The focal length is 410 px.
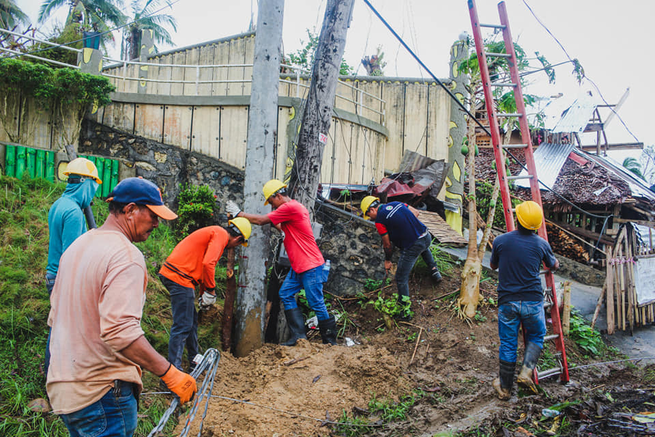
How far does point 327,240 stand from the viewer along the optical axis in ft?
22.7

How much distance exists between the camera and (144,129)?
799 centimetres

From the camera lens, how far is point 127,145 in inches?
312

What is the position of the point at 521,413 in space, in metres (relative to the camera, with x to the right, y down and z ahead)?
(1.75, 1.76, 3.70)

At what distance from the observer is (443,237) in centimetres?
759

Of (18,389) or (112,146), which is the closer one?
(18,389)

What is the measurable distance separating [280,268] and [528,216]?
10.4 feet

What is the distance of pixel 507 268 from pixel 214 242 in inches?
121

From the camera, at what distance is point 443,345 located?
5.24 meters

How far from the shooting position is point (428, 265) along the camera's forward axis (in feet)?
20.9

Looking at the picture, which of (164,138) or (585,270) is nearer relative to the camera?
(164,138)

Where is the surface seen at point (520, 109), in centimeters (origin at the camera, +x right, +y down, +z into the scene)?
(224, -126, 474)

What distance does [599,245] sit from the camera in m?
11.3

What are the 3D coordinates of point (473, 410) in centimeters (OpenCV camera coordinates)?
(141, 186, 396)

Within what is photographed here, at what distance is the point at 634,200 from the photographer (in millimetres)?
10688

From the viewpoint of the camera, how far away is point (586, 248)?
37.2 ft

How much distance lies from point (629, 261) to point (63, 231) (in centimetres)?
868

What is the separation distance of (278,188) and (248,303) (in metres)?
1.42

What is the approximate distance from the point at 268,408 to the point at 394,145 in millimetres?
7891

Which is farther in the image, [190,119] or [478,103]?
[478,103]

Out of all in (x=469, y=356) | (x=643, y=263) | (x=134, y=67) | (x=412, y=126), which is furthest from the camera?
(x=134, y=67)

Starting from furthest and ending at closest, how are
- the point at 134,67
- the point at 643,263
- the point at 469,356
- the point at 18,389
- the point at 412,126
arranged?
the point at 134,67 → the point at 412,126 → the point at 643,263 → the point at 469,356 → the point at 18,389

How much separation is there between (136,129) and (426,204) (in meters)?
6.23
